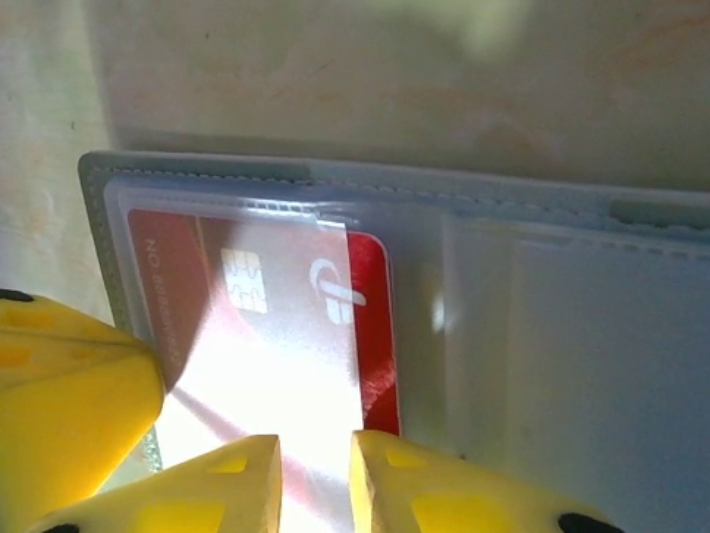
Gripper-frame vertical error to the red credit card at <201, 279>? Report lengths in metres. Up 0.021 metres.
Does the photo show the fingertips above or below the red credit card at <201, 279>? Below.
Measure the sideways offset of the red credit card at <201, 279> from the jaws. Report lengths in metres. Left 0.021 metres.
